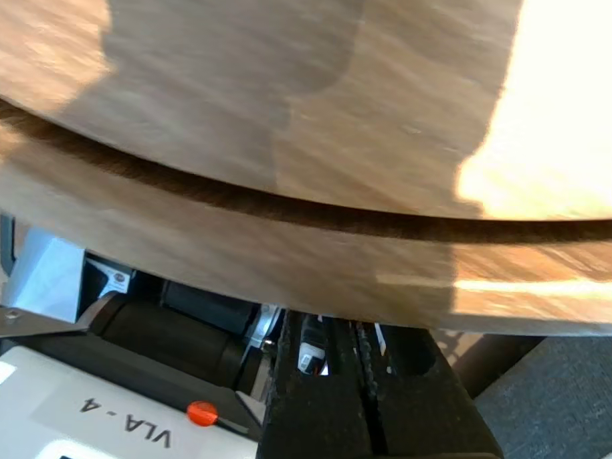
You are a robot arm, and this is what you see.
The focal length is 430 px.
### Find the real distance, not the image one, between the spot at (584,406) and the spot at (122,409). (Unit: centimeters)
About 55.7 cm, straight-line.

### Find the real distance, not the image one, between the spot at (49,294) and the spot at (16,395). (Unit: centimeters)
About 21.1 cm, straight-line.

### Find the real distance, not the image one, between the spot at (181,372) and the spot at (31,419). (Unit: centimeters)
About 11.7 cm, straight-line.

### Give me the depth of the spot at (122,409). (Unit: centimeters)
Looks like 28.6 cm.

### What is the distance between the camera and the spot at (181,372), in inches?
Around 13.7 in.

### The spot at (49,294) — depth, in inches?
17.6 in, roughly.

